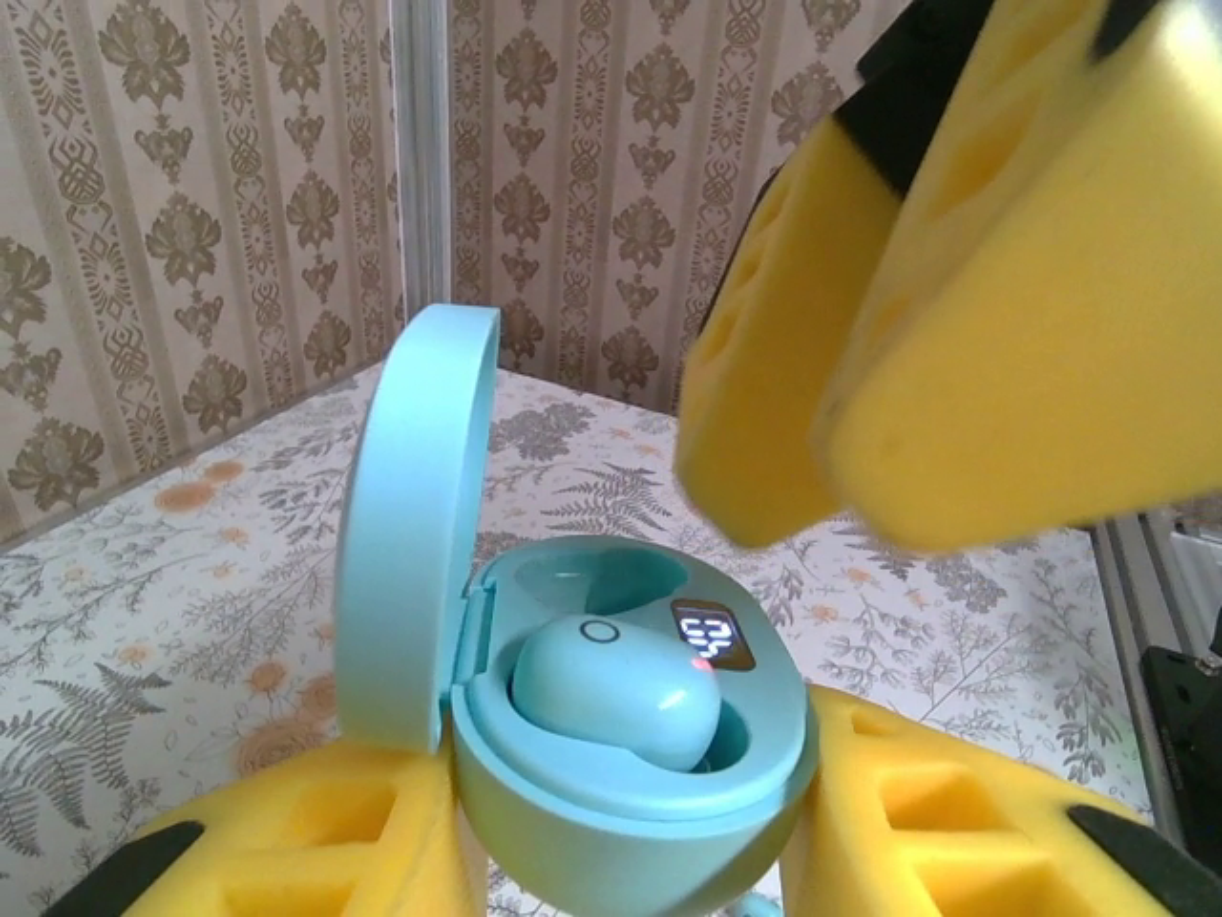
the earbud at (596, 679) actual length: 21mm
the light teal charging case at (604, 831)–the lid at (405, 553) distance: 29mm
